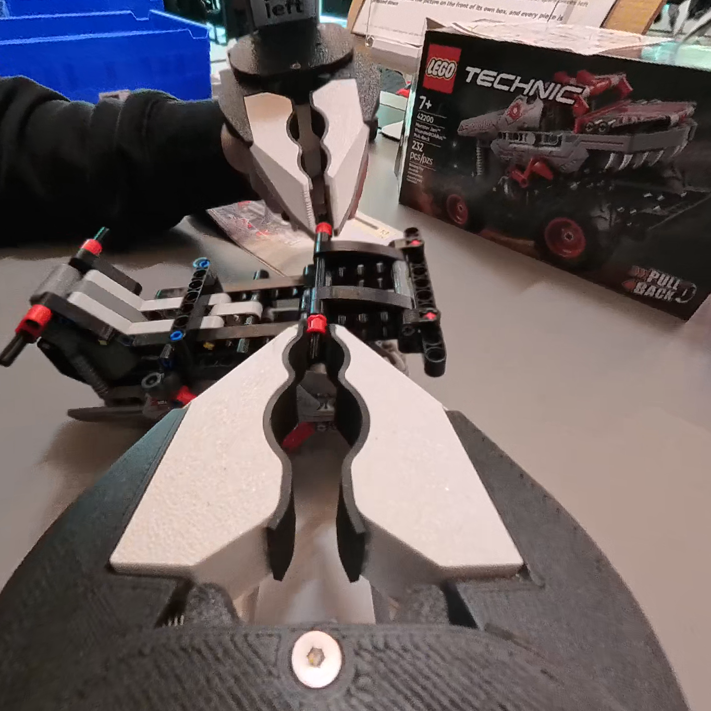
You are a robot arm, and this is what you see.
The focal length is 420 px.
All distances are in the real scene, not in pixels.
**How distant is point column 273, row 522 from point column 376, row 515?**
I'd say 1.7 cm.

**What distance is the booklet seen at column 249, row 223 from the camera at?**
The booklet seen at column 249, row 223 sits about 38.0 cm away.

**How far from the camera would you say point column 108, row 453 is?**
Its depth is about 20.4 cm.

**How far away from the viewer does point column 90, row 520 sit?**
Somewhere near 6.5 cm.

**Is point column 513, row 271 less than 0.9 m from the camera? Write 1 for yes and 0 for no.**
1

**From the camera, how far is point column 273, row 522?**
I'd estimate 6.8 cm.

